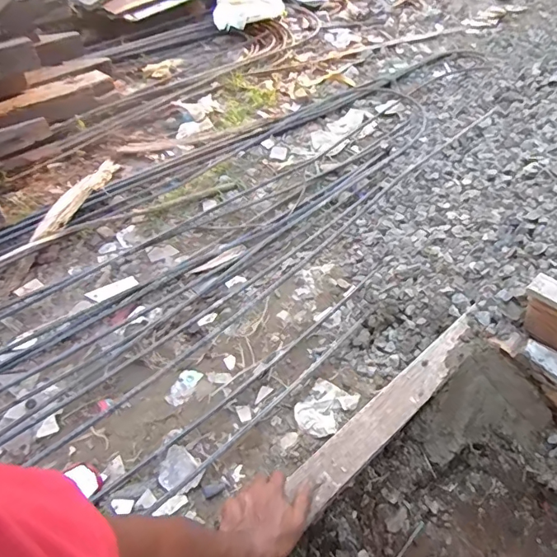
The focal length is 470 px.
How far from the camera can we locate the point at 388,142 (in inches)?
57.47

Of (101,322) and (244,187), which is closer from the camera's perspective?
(101,322)

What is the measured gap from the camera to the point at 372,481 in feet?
2.644

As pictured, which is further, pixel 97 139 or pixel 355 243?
pixel 97 139

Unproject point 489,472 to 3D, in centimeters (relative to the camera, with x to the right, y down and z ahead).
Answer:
(39.3, 36.2, 87.7)

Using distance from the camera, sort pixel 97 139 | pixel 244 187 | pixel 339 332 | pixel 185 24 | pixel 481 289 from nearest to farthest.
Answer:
pixel 481 289 < pixel 339 332 < pixel 244 187 < pixel 97 139 < pixel 185 24

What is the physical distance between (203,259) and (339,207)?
1.295 feet

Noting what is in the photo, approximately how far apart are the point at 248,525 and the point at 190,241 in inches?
29.73

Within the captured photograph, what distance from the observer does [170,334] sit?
0.996 m

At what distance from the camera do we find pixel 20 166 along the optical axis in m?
1.370

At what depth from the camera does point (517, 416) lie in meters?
0.866

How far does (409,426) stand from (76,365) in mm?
664

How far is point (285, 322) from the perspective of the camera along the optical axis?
104.3 cm

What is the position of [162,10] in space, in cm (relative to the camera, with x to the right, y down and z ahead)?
(-47.7, -110.4, 193.3)

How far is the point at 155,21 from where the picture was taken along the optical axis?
1.912 meters

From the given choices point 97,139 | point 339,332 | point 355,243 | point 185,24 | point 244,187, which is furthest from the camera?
point 185,24

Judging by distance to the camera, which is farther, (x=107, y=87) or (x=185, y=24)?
(x=185, y=24)

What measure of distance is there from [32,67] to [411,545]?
163.0 centimetres

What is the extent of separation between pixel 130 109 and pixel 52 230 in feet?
1.931

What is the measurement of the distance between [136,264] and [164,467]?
528mm

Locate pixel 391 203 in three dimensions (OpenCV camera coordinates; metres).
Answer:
(0.298, -0.198, 1.235)

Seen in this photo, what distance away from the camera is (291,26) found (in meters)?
2.016

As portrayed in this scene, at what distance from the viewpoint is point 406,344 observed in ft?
3.177
